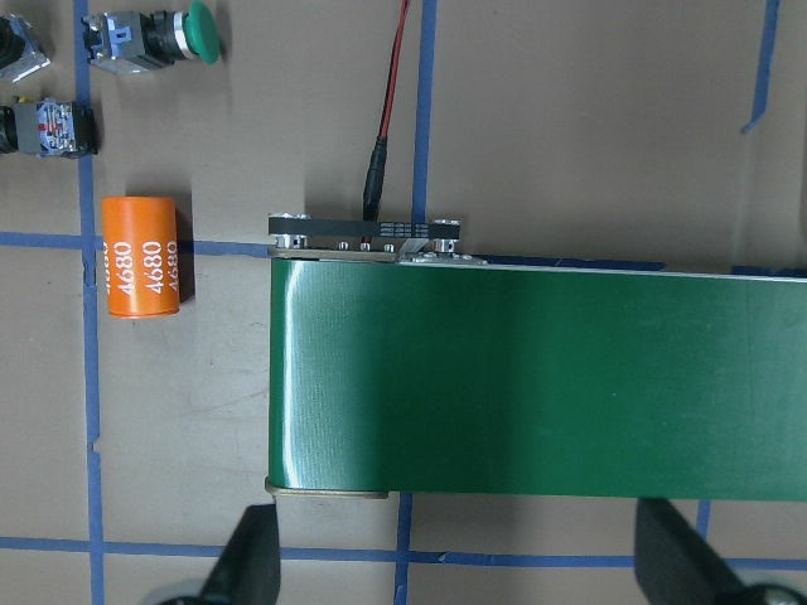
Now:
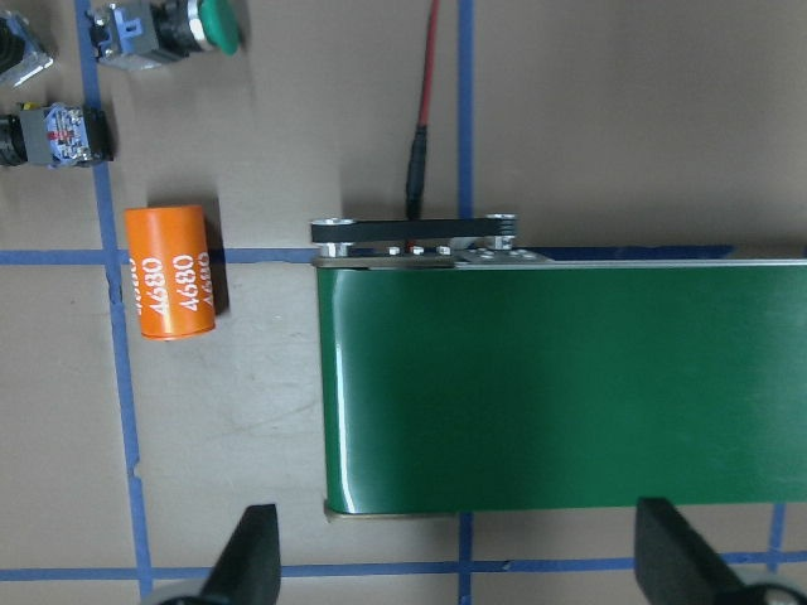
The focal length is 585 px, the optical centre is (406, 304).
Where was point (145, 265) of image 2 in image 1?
[116, 248]
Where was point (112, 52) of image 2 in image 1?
[103, 55]
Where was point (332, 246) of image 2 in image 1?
[287, 238]
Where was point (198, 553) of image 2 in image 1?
[148, 529]
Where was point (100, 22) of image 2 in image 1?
[94, 27]
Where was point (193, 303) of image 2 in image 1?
[158, 286]
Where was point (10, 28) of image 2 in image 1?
[12, 28]
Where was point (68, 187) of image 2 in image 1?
[54, 176]
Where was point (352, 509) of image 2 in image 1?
[292, 484]
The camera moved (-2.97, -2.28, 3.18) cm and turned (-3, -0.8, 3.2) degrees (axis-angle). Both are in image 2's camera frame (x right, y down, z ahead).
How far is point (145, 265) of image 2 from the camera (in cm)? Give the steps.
Same point in image 1: (116, 248)
Lens distortion: small
With the camera's turn undone = (116, 248) rotated by (3, 0.8, -3.2) degrees = (121, 233)
Disparity in y = 233 − 265 = -32 px
Pixels from centre = 233 − 304 = -71 px
Depth = (focal length × move down − pixels from centre × move ahead) / disparity = (585 × (-2.28) − (-71) × 3.18) / (-32) = (-1333.8 − (-225.78)) / (-32) = -1108.02 / (-32) = 34.6 cm
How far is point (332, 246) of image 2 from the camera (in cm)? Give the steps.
Same point in image 1: (287, 238)
Lens distortion: small
With the camera's turn undone = (287, 238) rotated by (3, 0.8, -3.2) degrees = (290, 214)
Disparity in x = 290 − 332 = -42 px
Pixels from centre = 290 − 406 = -116 px
Depth = (focal length × move right − pixels from centre × move ahead) / disparity = (585 × (-2.97) − (-116) × 3.18) / (-42) = (-1737.45 − (-368.88)) / (-42) = -1368.57 / (-42) = 32.6 cm
